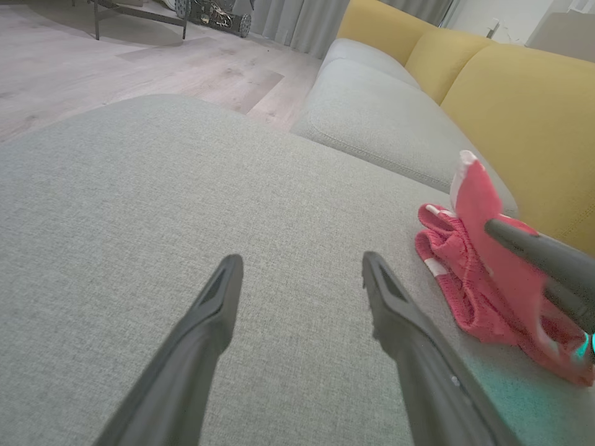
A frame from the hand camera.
- depth to pixel <104, 134> (centimetres): 31
- pixel <3, 381> or pixel <381, 280> nearer camera: pixel <381, 280>
- range pixel <104, 134> to pixel <381, 280> (centimetres): 34
- distance camera to pixel <161, 130> (centimetres): 35
